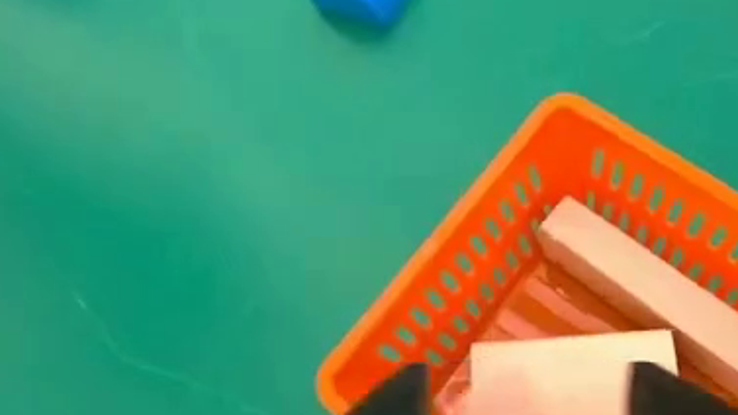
<question>Packing a shelf left to right in the order shown in the photo, does the long cream bar near (717, 343) go in before or after the cream block near (553, 392)?</question>
<answer>after</answer>
<question>A guess about which side of the cream block near (553, 392) the long cream bar near (717, 343) is on turned out incorrect. Which side was guessed, right or left?</question>
<answer>left</answer>
